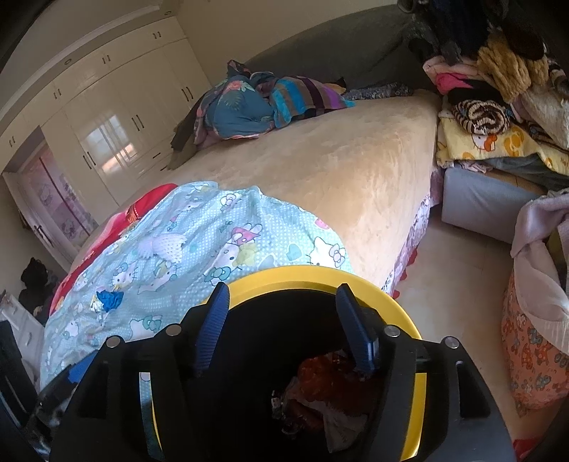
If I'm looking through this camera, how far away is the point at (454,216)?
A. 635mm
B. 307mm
A
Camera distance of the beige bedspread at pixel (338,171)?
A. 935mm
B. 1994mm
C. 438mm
C
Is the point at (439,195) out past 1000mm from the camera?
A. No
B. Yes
A
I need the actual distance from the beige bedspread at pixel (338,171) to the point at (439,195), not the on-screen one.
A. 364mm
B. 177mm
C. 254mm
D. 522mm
D
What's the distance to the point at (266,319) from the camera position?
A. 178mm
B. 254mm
B
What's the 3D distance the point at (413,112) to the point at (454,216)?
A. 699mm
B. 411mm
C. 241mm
B
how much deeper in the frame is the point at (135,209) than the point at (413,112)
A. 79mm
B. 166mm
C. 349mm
B
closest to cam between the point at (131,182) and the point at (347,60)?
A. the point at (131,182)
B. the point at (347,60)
B
